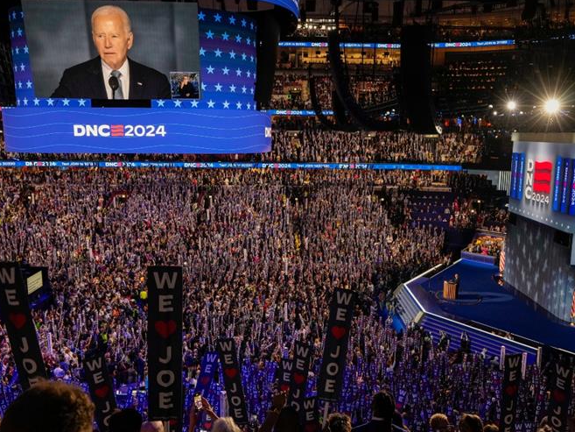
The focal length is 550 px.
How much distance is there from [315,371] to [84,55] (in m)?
11.0

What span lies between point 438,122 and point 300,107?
23.7m

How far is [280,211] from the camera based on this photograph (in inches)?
1068

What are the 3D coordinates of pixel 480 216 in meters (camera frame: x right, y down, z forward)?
(10.94, 0.00, 30.85)

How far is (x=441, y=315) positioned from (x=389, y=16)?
2674cm

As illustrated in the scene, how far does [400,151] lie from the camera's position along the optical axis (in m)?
33.3

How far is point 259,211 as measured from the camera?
88.3ft

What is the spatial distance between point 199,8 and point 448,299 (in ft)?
44.3

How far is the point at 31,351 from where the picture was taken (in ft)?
21.3

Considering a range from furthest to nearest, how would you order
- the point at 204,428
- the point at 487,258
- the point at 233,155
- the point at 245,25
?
the point at 233,155 → the point at 487,258 → the point at 245,25 → the point at 204,428

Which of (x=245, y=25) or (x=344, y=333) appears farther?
(x=245, y=25)

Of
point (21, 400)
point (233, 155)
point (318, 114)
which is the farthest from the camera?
point (233, 155)

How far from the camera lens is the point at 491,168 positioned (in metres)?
28.7

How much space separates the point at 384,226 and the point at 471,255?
6.09m

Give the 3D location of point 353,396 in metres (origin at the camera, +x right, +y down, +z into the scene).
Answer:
(1.31, 3.58, 10.92)

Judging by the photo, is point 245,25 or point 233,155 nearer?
point 245,25

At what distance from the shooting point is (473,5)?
14805mm

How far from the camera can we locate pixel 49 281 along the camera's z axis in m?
19.5

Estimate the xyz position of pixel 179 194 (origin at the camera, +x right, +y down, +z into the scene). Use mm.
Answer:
(-5466, -1112, 28498)

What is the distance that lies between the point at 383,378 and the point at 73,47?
40.7ft

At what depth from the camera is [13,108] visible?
17.4 m

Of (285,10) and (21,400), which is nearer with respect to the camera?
(21,400)

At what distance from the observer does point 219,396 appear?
36.0 feet
